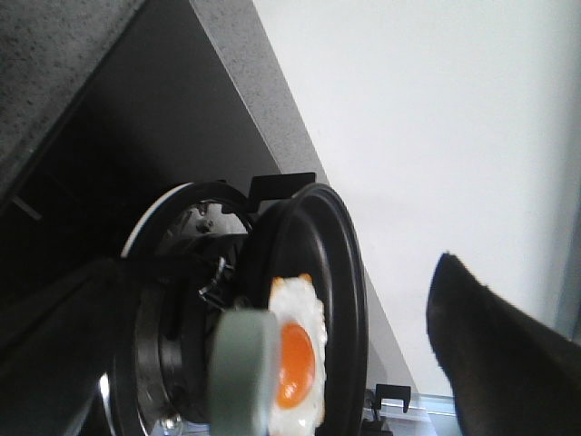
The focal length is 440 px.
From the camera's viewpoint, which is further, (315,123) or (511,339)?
(315,123)

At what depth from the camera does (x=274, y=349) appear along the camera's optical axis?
0.367 feet

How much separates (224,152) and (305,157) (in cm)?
17.8

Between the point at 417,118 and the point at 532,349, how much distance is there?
41.6cm

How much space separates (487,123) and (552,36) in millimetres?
101

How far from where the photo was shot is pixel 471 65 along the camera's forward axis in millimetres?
401

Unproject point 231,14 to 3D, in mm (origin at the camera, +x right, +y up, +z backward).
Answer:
(-48, 148, -362)

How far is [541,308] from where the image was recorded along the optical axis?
722mm

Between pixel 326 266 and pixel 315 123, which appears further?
pixel 315 123

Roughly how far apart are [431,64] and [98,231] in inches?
12.74

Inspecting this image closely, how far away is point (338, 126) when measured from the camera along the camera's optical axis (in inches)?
19.45

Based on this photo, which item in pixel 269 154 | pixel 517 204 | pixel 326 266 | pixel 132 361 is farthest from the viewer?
pixel 517 204

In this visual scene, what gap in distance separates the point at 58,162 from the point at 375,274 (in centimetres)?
61.9

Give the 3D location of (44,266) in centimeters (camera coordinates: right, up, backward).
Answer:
(-10.2, -2.9, -18.6)

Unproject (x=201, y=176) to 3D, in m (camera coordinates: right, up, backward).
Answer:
(-0.060, 0.014, -0.301)

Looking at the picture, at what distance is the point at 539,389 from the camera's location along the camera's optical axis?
0.068m

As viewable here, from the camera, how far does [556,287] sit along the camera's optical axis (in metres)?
0.665

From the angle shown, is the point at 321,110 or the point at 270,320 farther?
the point at 321,110

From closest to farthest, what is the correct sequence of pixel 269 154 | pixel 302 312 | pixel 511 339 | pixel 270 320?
pixel 511 339 → pixel 270 320 → pixel 302 312 → pixel 269 154

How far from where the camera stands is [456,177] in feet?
1.707

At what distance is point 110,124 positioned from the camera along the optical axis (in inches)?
8.91

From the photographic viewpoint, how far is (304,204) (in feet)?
0.875
